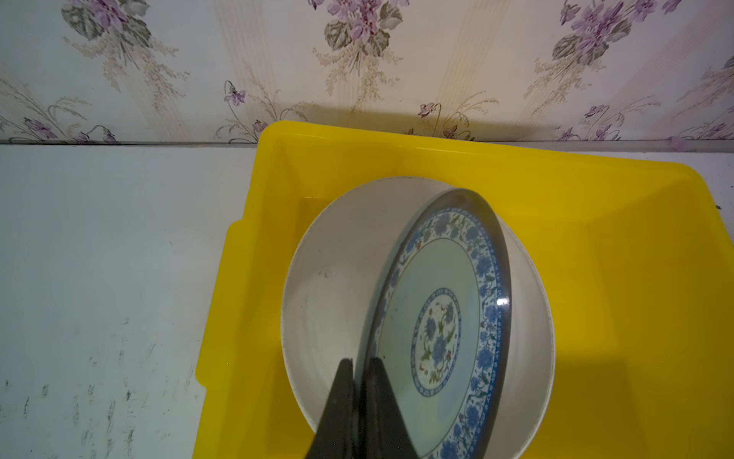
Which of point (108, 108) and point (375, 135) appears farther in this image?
point (108, 108)

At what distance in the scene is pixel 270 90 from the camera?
0.274 m

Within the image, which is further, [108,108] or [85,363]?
[108,108]

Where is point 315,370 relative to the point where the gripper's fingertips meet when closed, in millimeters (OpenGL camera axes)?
(-29, -35, -70)

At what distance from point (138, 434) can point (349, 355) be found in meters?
0.187

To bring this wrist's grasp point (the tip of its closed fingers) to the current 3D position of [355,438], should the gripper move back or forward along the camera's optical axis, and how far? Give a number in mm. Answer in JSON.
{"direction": "back", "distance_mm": 26}

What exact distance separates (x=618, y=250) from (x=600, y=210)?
4.3cm

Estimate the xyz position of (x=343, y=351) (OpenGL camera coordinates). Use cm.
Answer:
(-1.3, -7.9, -17.5)

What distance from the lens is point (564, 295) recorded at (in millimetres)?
268

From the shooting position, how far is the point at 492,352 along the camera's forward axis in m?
0.167

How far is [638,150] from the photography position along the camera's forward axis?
15.06 inches

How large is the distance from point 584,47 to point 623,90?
4.12 inches

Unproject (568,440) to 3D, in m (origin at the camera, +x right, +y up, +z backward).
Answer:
(0.180, -0.174, -0.224)

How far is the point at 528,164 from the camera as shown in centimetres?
20.6

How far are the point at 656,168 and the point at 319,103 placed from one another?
316 millimetres

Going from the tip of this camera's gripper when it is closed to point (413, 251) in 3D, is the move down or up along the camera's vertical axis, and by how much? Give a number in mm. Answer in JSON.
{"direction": "up", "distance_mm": 39}

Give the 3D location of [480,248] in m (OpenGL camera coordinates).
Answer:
(0.072, -0.013, -0.157)

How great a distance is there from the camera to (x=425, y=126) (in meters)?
0.330

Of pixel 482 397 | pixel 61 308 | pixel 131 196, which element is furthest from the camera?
pixel 131 196

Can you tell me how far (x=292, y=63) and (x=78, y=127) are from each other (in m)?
0.253

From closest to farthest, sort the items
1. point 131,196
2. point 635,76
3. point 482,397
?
point 482,397, point 131,196, point 635,76

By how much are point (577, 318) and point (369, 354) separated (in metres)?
0.282

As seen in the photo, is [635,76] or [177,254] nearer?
[177,254]

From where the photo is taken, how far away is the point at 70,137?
0.293 m

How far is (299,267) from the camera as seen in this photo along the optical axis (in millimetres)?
180

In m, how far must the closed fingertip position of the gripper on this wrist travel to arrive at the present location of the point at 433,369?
0.063

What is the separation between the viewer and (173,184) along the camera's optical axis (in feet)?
0.903
